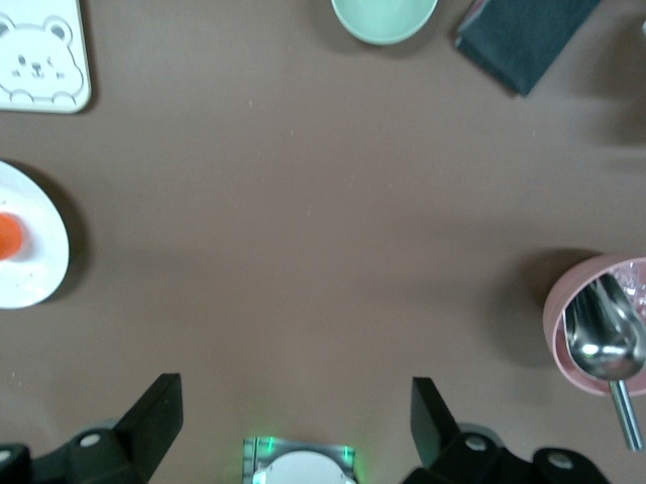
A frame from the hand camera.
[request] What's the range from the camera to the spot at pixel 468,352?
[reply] 61.1 centimeters
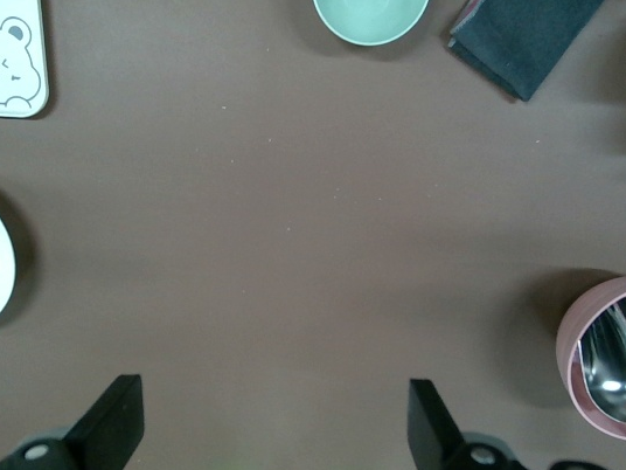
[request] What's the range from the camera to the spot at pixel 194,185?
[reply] 55.3 centimeters
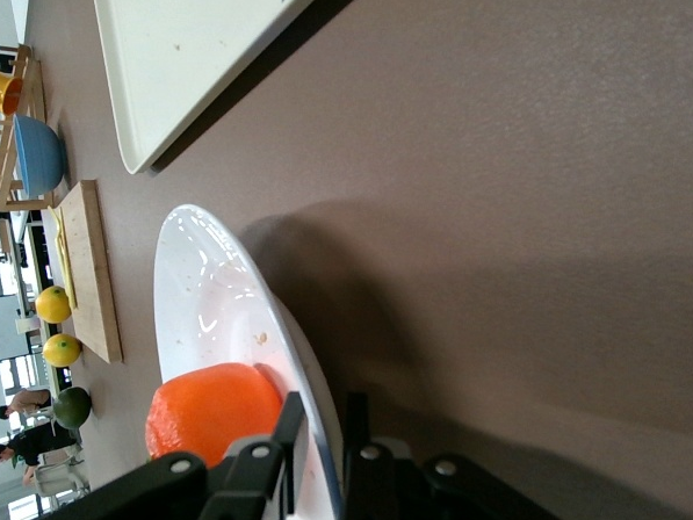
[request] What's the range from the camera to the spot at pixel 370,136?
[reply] 16.0 centimeters
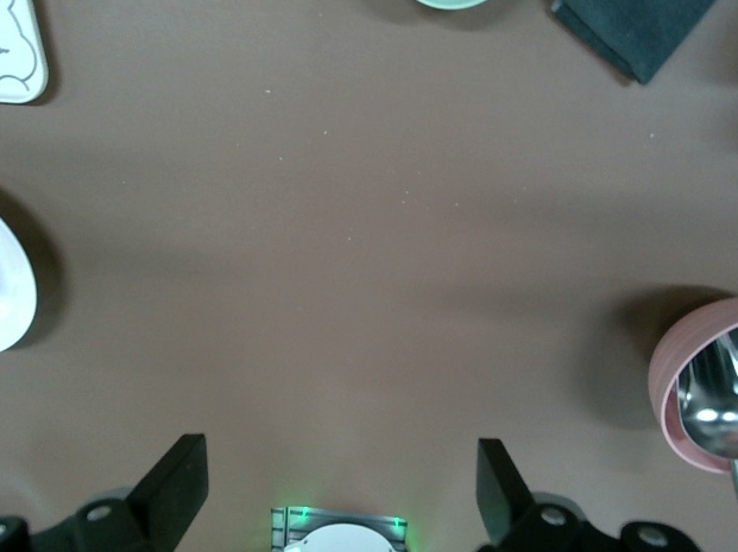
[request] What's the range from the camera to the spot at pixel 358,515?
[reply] 65.2 centimeters
